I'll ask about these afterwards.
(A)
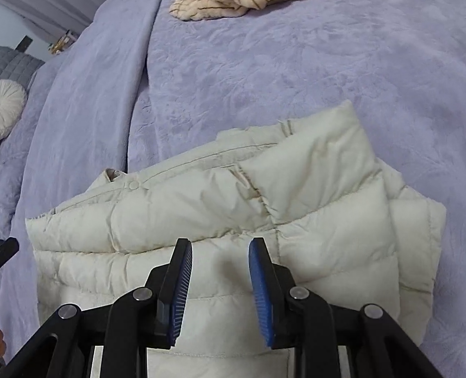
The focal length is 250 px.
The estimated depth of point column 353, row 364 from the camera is 58 millimetres.
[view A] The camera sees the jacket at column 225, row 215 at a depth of 159 millimetres.
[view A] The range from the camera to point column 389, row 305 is 122 millimetres.
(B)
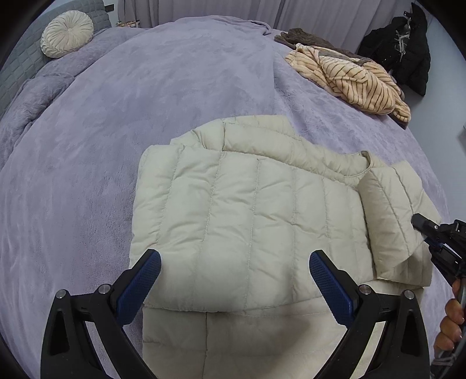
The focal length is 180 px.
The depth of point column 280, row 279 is 143 millimetres.
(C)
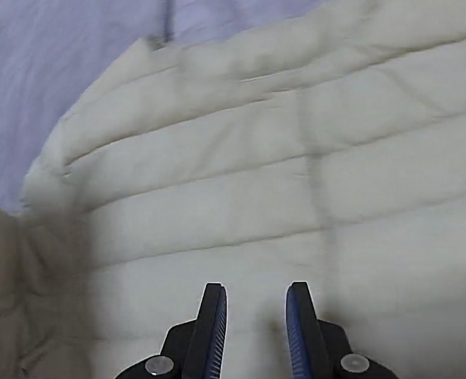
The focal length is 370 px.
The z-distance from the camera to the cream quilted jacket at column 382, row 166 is 164 millimetres.
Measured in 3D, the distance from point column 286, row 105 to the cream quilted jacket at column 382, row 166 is 66 millimetres.
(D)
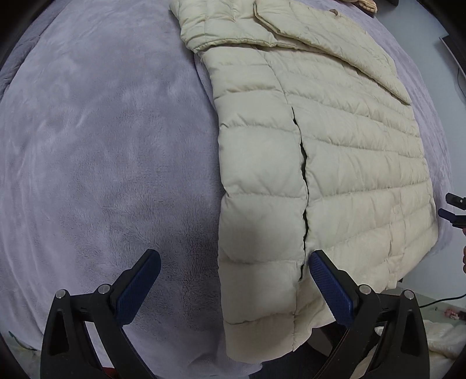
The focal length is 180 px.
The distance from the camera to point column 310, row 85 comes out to 130 millimetres.
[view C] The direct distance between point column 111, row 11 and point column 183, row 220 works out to 274 millimetres.
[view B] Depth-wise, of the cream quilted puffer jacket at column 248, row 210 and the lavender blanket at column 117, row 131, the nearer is the cream quilted puffer jacket.
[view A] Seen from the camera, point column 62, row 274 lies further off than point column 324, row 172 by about 68 millimetres.
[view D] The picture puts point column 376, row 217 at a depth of 140 millimetres.
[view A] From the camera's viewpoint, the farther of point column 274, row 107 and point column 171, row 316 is point column 274, row 107.
